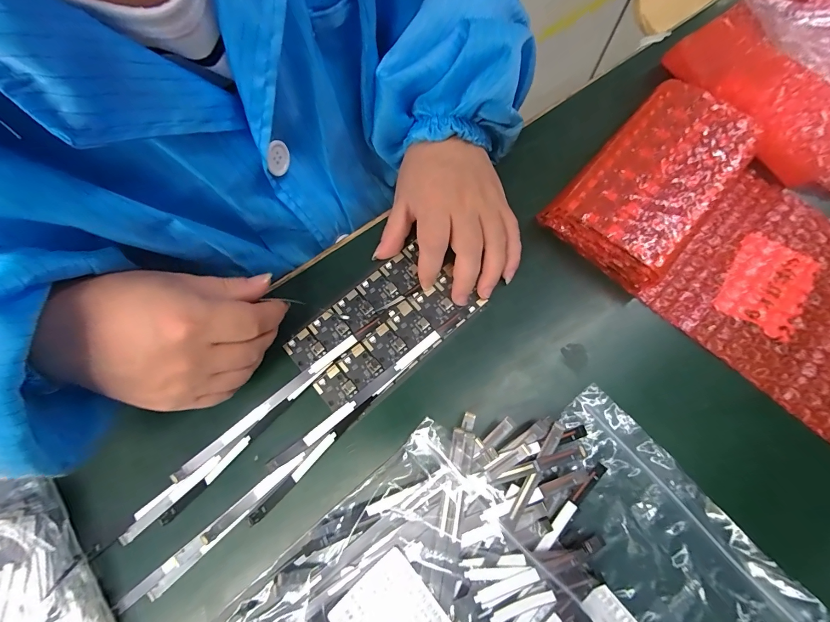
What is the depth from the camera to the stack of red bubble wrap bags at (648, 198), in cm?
26.2
